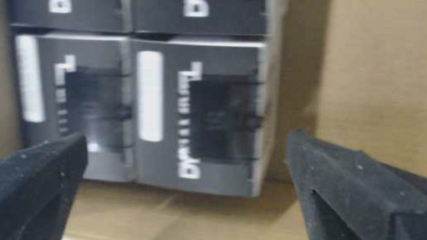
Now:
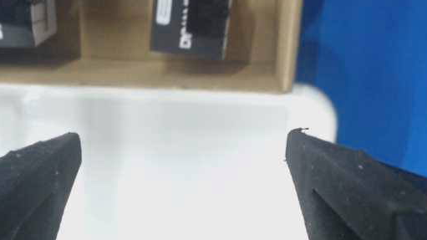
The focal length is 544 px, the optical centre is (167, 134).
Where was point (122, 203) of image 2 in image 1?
out of view
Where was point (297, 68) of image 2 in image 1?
out of view
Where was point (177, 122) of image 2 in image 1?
out of view
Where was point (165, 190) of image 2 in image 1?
out of view
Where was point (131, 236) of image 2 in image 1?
out of view
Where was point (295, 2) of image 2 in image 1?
out of view
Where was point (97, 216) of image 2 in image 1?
out of view
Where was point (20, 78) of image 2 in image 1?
[106, 226]
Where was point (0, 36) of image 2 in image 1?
hidden
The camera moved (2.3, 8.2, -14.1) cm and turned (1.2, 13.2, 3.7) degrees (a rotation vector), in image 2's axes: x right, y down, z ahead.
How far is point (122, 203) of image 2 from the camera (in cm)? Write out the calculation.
Same point in image 1: out of view, so can't triangulate
Depth by eye ≈ 44.1 cm
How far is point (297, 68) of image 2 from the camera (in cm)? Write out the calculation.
Same point in image 1: out of view, so can't triangulate
Depth by eye ≈ 39.8 cm
